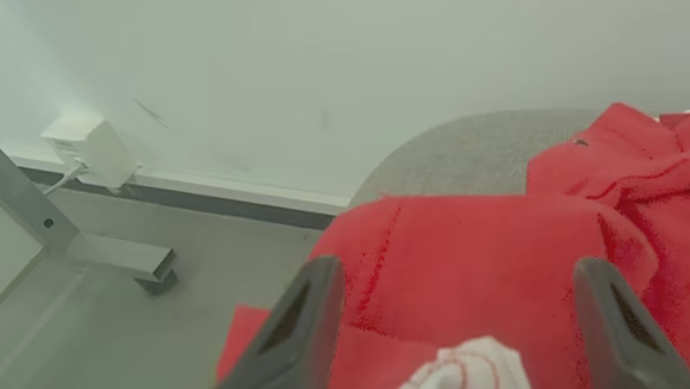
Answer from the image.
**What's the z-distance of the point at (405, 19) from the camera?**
47.5 cm

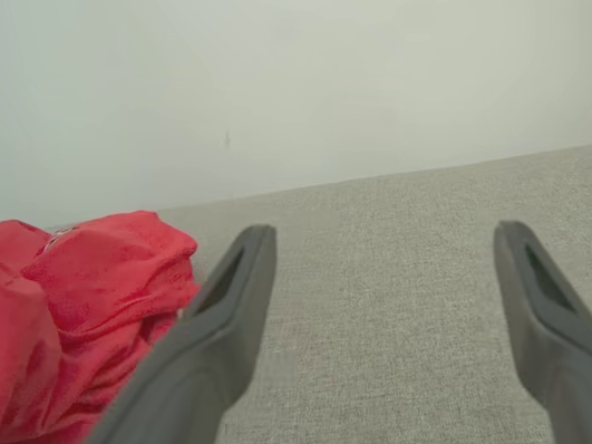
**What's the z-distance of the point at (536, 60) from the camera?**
55.6 cm

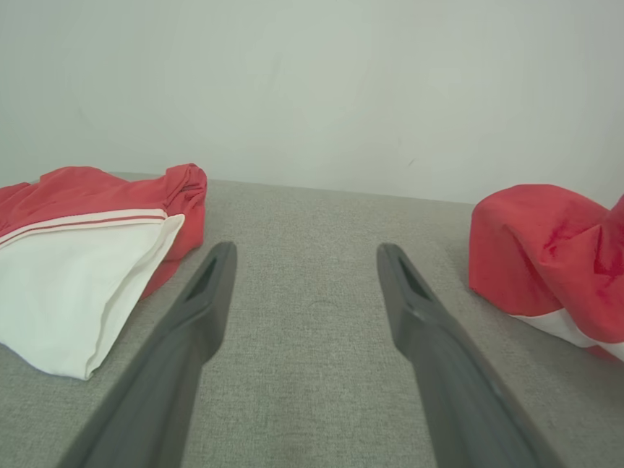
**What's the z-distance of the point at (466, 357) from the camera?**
7.1 cm

